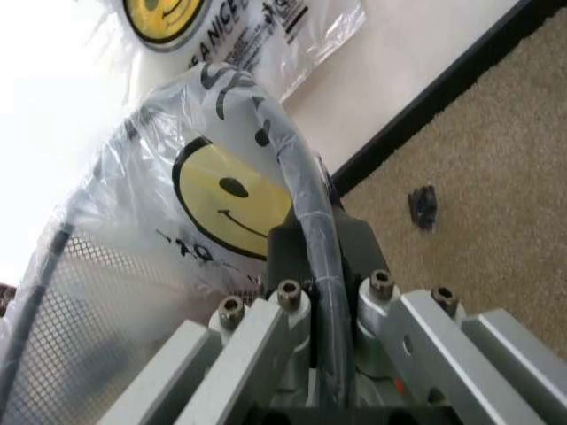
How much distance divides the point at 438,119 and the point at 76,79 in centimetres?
57.7

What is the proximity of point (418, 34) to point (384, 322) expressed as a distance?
0.428 meters

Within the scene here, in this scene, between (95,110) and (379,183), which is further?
(379,183)

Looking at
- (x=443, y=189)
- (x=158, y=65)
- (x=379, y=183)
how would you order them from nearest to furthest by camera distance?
1. (x=158, y=65)
2. (x=443, y=189)
3. (x=379, y=183)

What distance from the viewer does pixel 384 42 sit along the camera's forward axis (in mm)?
416

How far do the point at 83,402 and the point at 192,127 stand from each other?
0.534ft

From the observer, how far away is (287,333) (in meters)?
0.082

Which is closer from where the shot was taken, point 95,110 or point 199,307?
point 199,307

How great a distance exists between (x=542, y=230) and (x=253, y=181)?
0.381m

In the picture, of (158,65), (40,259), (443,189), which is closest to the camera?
(40,259)

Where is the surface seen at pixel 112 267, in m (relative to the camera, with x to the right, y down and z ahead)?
(-0.118, 0.028, 0.200)

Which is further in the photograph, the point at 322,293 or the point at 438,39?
the point at 438,39

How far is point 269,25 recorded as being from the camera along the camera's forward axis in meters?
0.367

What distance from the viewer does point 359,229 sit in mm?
115

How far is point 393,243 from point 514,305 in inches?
6.91

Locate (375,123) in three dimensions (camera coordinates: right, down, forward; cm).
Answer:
(16.6, -11.9, 50.5)

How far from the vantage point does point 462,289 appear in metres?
0.390

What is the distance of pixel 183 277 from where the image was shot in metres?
0.215

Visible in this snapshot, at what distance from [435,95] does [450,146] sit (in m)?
0.068

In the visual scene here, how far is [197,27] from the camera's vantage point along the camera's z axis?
0.364 metres

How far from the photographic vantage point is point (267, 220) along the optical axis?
0.582 feet

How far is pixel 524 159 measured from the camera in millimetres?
380

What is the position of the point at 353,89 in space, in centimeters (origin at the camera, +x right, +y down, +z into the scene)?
(11.8, -14.9, 46.0)
